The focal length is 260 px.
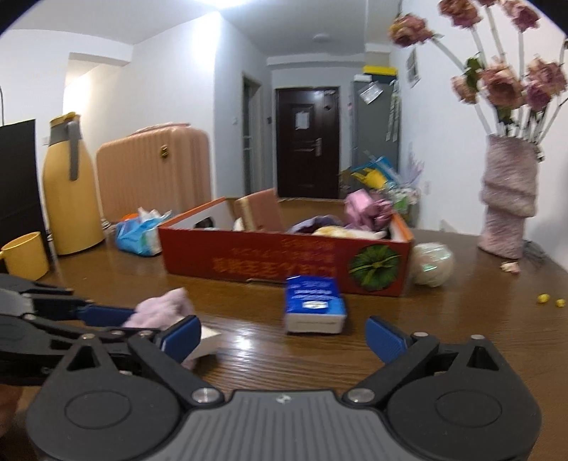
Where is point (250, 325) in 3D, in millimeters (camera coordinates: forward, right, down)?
(255, -34, 69)

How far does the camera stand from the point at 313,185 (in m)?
4.70

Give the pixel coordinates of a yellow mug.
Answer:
[25, 255]

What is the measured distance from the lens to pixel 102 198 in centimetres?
57.6

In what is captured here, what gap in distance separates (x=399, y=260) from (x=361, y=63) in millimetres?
4684

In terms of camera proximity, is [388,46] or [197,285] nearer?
[197,285]

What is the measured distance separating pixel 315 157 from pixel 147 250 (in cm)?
450.8

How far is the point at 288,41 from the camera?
3.03 meters

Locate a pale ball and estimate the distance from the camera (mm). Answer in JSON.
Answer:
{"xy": [431, 264], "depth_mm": 289}

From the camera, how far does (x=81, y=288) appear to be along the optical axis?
12.36 inches

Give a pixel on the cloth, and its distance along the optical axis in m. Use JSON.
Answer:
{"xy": [162, 310], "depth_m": 0.200}

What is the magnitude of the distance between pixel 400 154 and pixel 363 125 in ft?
1.75

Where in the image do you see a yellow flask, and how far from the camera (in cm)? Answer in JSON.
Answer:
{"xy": [69, 187], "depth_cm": 39.8}

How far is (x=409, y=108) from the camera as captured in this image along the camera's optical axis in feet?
6.50

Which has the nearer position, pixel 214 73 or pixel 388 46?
pixel 214 73

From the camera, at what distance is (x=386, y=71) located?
2349 mm

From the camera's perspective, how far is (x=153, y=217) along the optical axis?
443mm

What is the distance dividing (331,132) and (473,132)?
3774mm

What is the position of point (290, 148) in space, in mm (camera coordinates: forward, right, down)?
(4532, 112, -1960)

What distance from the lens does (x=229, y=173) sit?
3.08m

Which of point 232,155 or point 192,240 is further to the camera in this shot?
point 232,155
